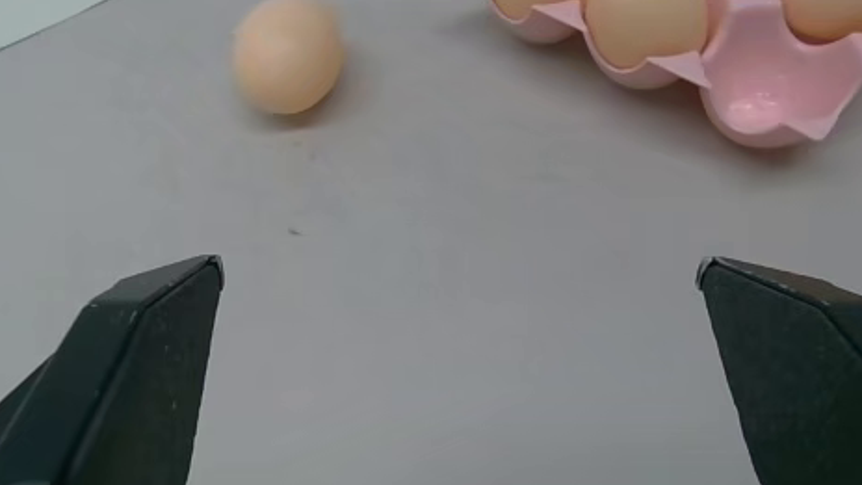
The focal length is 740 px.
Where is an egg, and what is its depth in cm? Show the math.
Pixel: (287, 60)
Edge pixels: (233, 54), (342, 54)
Size in pixels = 342 − 233 = 109 px
Physical size ≈ 3.7 cm
Distance = focal length × physical size / size in pixels = 740 × 3.7 / 109 = 25.1 cm
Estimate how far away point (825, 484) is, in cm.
7.5
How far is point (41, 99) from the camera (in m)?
0.276
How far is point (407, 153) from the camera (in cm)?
24.5
